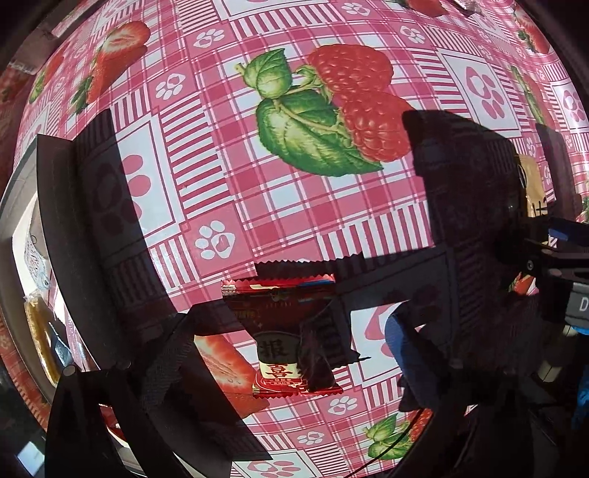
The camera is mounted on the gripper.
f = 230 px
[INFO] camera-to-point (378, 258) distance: 4 in.
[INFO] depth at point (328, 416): 5 in.
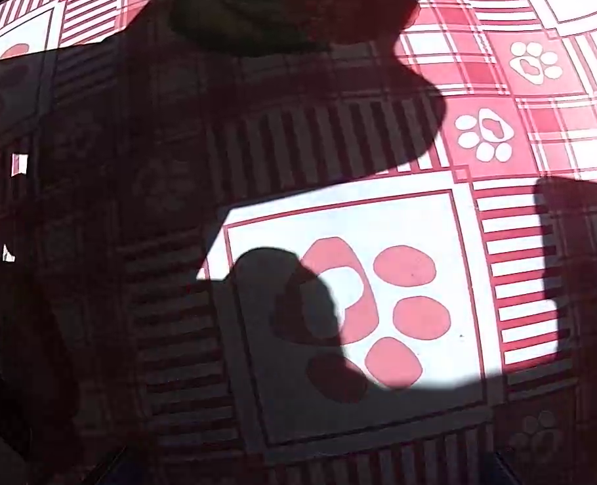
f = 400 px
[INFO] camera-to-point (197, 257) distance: 4 in.
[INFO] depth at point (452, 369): 4 in.
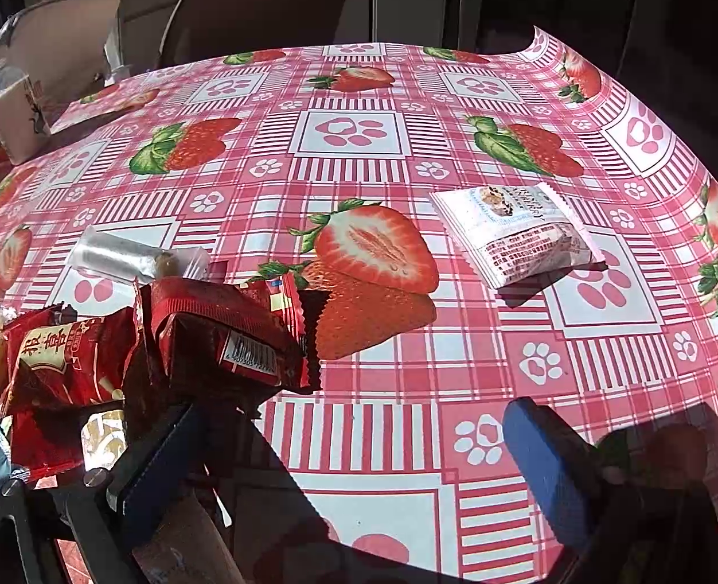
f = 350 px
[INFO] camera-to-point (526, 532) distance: 3 in.
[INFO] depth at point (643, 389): 4 in.
